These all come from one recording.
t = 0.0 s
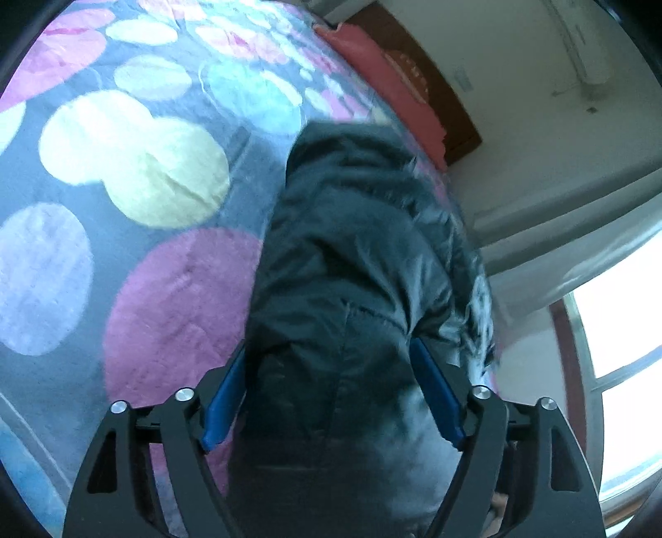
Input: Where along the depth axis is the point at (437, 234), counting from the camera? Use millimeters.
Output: 151 millimetres
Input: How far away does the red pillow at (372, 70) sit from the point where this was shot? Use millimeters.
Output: 854 millimetres
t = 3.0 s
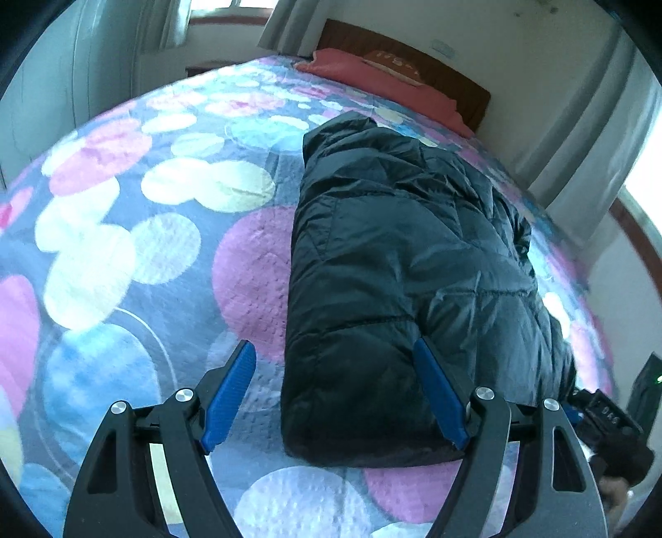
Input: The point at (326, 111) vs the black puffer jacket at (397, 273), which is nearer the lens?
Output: the black puffer jacket at (397, 273)
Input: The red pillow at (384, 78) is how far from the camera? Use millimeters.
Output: 983 millimetres
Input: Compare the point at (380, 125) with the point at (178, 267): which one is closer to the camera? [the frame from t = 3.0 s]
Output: the point at (178, 267)
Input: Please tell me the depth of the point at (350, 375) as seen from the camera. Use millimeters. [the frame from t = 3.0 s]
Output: 106 millimetres
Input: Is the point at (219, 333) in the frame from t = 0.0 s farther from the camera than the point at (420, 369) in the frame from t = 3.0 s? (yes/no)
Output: yes
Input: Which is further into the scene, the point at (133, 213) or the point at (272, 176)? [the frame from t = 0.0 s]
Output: the point at (272, 176)
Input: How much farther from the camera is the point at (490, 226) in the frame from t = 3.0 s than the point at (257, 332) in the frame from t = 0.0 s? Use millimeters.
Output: 84 millimetres
